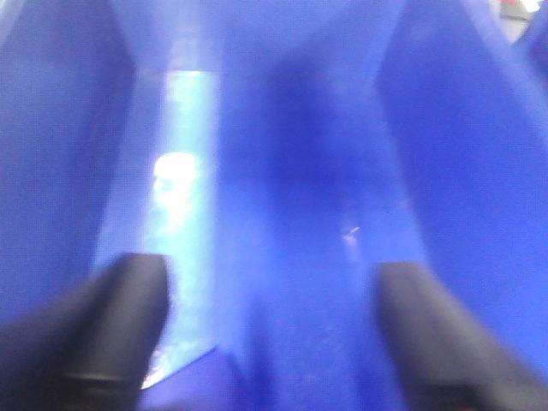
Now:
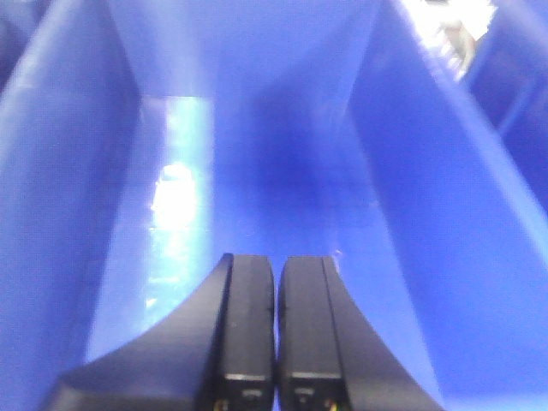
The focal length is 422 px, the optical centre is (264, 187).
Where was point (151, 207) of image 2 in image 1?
[145, 205]
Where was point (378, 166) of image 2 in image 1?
[411, 158]
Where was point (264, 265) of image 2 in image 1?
moved
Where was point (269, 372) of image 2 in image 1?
moved
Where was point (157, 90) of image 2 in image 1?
[155, 64]
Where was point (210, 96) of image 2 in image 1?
[216, 70]
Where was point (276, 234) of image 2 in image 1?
[290, 239]
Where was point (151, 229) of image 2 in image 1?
[145, 231]
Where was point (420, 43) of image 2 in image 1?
[476, 11]
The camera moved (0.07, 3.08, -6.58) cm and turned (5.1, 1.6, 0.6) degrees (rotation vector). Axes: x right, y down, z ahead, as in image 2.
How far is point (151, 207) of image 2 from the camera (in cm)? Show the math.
In image 1: (145, 205)
Lens distortion: small
With the camera's turn undone = (145, 205) rotated by (-5.1, -1.6, -0.6) degrees = (132, 245)
Disparity in y = 245 - 207 = 38 px
Pixels from centre = 245 - 187 = 58 px
Depth = (focal length * move down - pixels from centre * move ahead) / disparity = (422 * 3.08 - 58 * (-6.58)) / 38 = (1299.76 - (-381.64)) / 38 = 1681.4 / 38 = 44.2 cm
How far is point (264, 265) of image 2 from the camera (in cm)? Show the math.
In image 1: it moved, so can't triangulate
Depth by eye: about 10.8 cm
